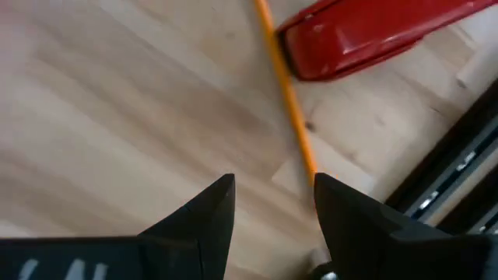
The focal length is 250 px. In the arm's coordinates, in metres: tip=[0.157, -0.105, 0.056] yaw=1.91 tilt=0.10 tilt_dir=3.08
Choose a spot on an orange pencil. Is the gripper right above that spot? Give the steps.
Orange pencil: pixel (290, 105)
Spot straight below the gripper: (264, 140)
Gap right in the image ≈ 0.017 m
Gap up in the image ≈ 0.025 m
Image right, in the arm's axes = (cos(yaw), sin(yaw)) = (cos(1.91), sin(1.91)) = (-0.333, 0.943)
Image up, in the arm's axes = (-sin(yaw), cos(yaw)) = (-0.943, -0.333)
Move = gap right · image right + gap up · image up = 0.017 · (-0.333, 0.943) + 0.025 · (-0.943, -0.333) = (-0.029, 0.008) m
Target = tip + move = (0.157, -0.105) + (-0.029, 0.008) = (0.128, -0.097) m
Distance to move = √((-0.029)² + 0.008²) = 0.030 m
Lined up (within 0.02 m)? 0.030 ≥ 0.02, so no
